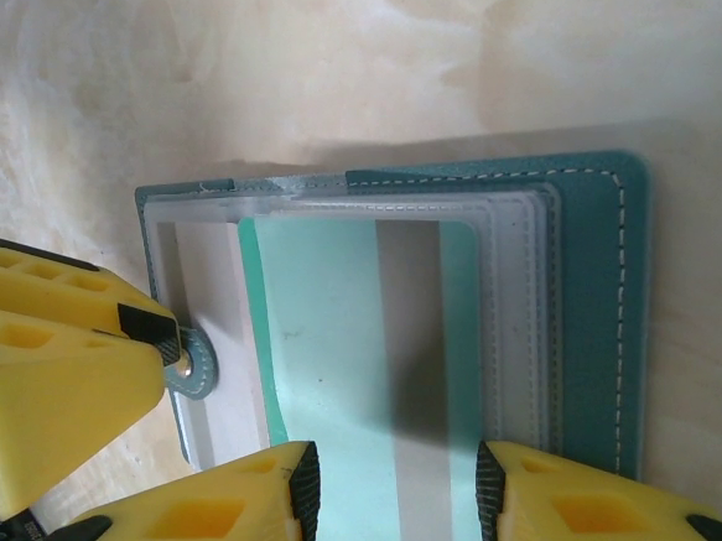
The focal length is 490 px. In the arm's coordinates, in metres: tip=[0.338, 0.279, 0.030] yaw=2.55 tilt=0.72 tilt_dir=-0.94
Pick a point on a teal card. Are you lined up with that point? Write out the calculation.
Teal card: pixel (321, 350)
Where the gripper would land if lowered vertically: (431, 442)
Error right in the image ≈ -0.027 m
Error up in the image ≈ 0.015 m
Image right, in the arm's axes = (cos(yaw), sin(yaw)) = (cos(2.55), sin(2.55)) = (-0.830, 0.558)
Image up, in the arm's axes = (-sin(yaw), cos(yaw)) = (-0.558, -0.830)
Move = error right · image right + error up · image up = -0.027 · (-0.830, 0.558) + 0.015 · (-0.558, -0.830) = (0.014, -0.028) m
New position = tip + move = (0.338, 0.279) + (0.014, -0.028) = (0.352, 0.251) m
Length of the move = √(0.014² + (-0.028)²) = 0.031 m
Lined up (within 0.02 m)? 0.031 ≥ 0.02, so no
